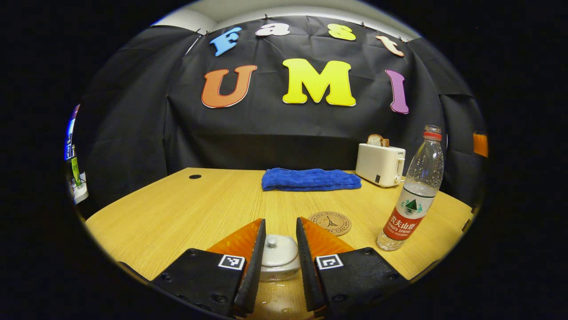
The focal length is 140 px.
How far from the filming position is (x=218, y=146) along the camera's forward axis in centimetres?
63.2

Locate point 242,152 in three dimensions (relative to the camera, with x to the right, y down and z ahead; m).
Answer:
(-0.183, -0.050, 0.631)

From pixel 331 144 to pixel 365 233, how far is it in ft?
1.52

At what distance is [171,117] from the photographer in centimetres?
60.0

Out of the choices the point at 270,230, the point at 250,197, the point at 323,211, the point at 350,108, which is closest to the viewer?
the point at 270,230

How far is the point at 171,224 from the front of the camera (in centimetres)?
19.3

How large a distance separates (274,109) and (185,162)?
571mm

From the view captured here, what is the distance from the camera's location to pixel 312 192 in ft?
1.36

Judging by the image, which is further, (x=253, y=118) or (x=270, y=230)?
(x=253, y=118)

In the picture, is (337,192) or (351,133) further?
(351,133)

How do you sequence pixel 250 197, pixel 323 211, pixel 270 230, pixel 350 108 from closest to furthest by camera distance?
pixel 270 230 → pixel 323 211 → pixel 250 197 → pixel 350 108

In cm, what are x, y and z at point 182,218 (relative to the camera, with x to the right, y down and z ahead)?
(-21.3, 13.6, 22.5)

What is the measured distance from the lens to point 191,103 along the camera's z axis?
0.60 m

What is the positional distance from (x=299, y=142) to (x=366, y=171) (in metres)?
0.31

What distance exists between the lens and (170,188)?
358 millimetres

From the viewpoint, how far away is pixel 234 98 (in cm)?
59.4

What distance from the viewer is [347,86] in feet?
1.75

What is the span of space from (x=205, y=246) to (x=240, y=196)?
21.3cm

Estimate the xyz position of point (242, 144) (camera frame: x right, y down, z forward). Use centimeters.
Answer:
(-17.6, -8.9, 62.1)

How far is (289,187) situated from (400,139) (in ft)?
2.14

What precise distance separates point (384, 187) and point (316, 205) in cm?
29.8

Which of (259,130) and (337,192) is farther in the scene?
(259,130)

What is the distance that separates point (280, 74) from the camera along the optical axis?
56.5cm
